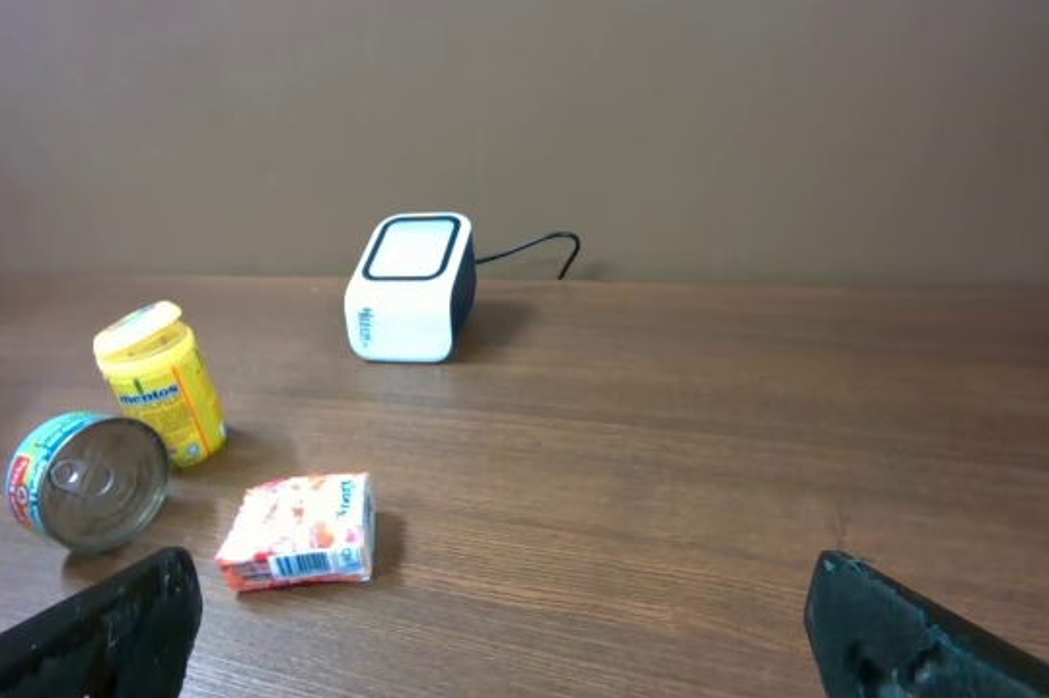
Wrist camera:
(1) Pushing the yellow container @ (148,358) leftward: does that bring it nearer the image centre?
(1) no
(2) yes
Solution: (1) no
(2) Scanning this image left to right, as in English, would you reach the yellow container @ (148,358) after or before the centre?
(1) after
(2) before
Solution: (2) before
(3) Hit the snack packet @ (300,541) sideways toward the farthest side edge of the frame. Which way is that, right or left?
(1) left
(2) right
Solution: (2) right
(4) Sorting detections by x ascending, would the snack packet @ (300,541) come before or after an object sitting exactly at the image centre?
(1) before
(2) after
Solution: (1) before
